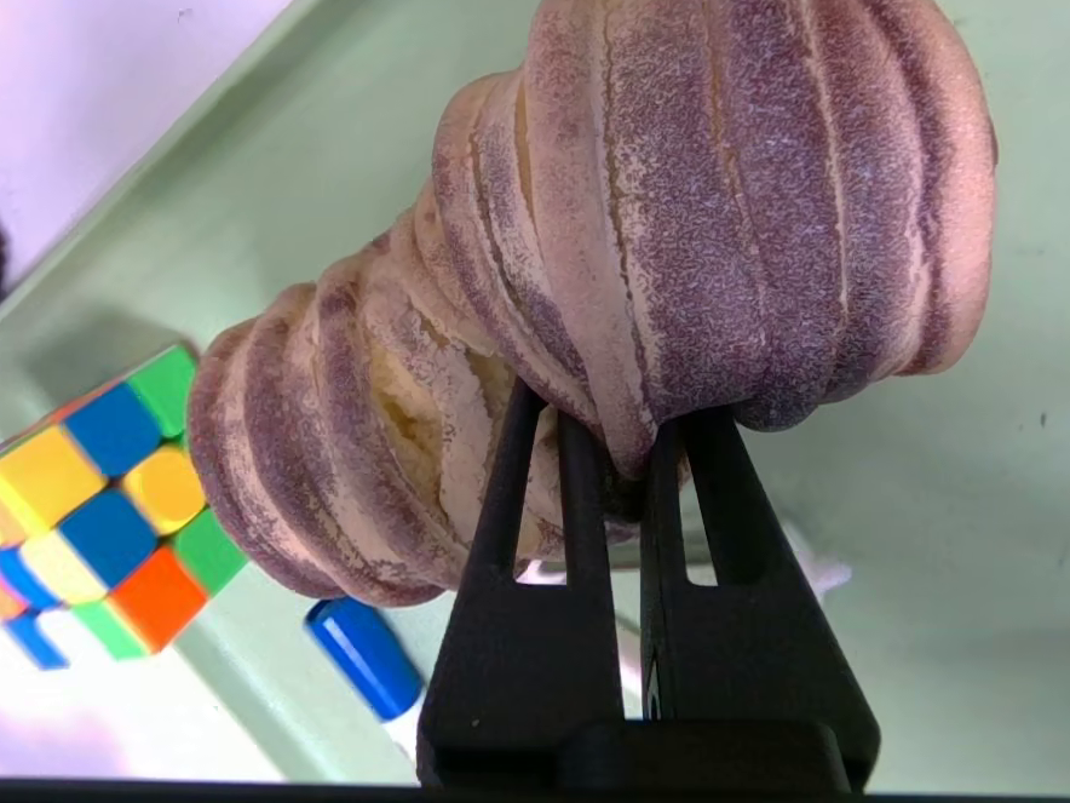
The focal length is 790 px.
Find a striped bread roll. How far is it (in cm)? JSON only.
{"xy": [720, 173], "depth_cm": 8.0}
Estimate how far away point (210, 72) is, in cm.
16.4
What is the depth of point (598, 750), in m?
0.062
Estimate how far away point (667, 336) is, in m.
0.086
